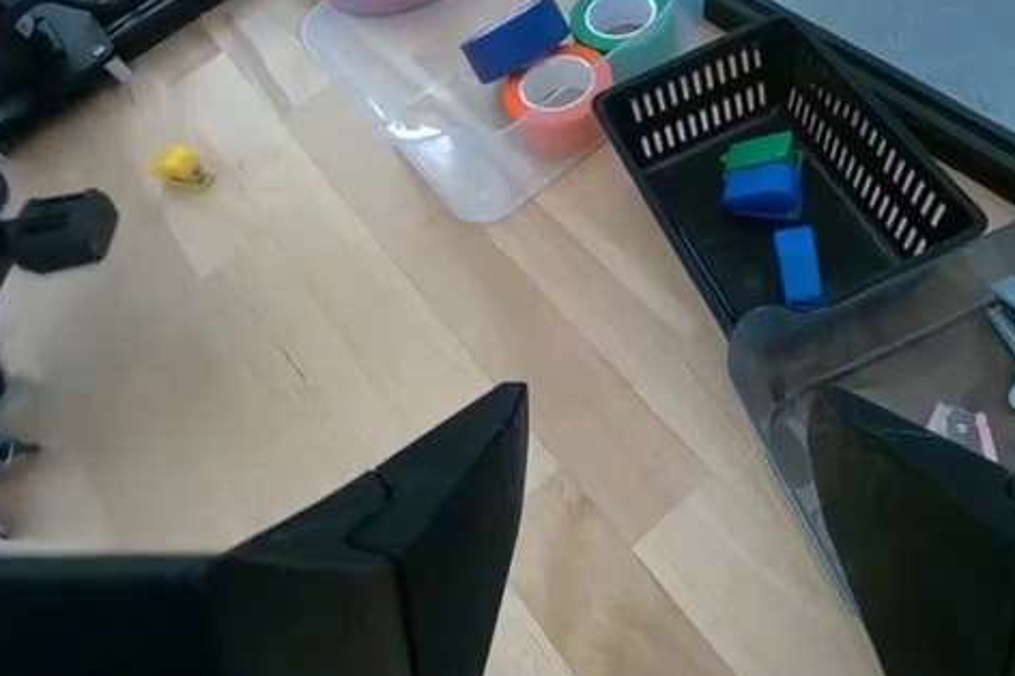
| estimated width of the red tape roll at [549, 93] | 0.058 m |
